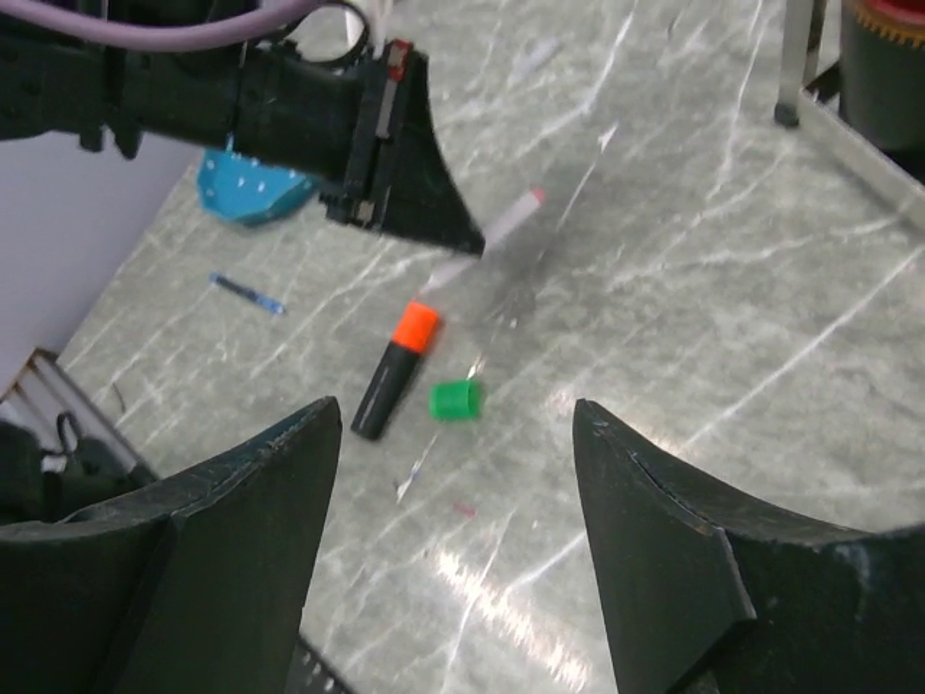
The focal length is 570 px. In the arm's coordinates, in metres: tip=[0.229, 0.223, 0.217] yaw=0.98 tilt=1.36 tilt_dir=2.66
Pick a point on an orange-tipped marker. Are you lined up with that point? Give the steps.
Orange-tipped marker: pixel (415, 331)
Spot straight below the gripper: (632, 527)
Gap right in the image ≈ -0.135 m
Gap up in the image ≈ 0.143 m
Image right, in the arm's axes = (cos(yaw), sin(yaw)) = (cos(0.98), sin(0.98)) = (0.557, 0.830)
Image up, in the arm's axes = (-sin(yaw), cos(yaw)) = (-0.830, 0.557)
Move = gap right × image right + gap up × image up = -0.135 × (0.557, 0.830) + 0.143 × (-0.830, 0.557) = (-0.194, -0.032) m
Goal = tip + move = (0.229, 0.223) + (-0.194, -0.032) = (0.035, 0.191) m
Distance to move = √((-0.194)² + (-0.032)²) = 0.197 m
Lined up (within 0.02 m)? 0.197 ≥ 0.02, so no
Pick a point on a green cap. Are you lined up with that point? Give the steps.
Green cap: pixel (454, 401)
Spot straight below the gripper: (632, 527)
Gap right in the image ≈ -0.104 m
Gap up in the image ≈ 0.085 m
Image right, in the arm's axes = (cos(yaw), sin(yaw)) = (cos(0.98), sin(0.98)) = (0.557, 0.830)
Image up, in the arm's axes = (-sin(yaw), cos(yaw)) = (-0.830, 0.557)
Move = gap right × image right + gap up × image up = -0.104 × (0.557, 0.830) + 0.085 × (-0.830, 0.557) = (-0.128, -0.039) m
Goal = tip + move = (0.229, 0.223) + (-0.128, -0.039) = (0.101, 0.184) m
Distance to move = √((-0.128)² + (-0.039)²) = 0.134 m
Lined up (within 0.02 m)? 0.134 ≥ 0.02, so no
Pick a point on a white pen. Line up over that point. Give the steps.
White pen: pixel (528, 203)
Spot straight below the gripper: (632, 527)
Gap right in the image ≈ -0.042 m
Gap up in the image ≈ 0.225 m
Image right, in the arm's axes = (cos(yaw), sin(yaw)) = (cos(0.98), sin(0.98)) = (0.557, 0.830)
Image up, in the arm's axes = (-sin(yaw), cos(yaw)) = (-0.830, 0.557)
Move = gap right × image right + gap up × image up = -0.042 × (0.557, 0.830) + 0.225 × (-0.830, 0.557) = (-0.210, 0.090) m
Goal = tip + move = (0.229, 0.223) + (-0.210, 0.090) = (0.019, 0.313) m
Distance to move = √((-0.210)² + 0.090²) = 0.228 m
Lined up before the move (within 0.02 m)? 0.228 ≥ 0.02, so no
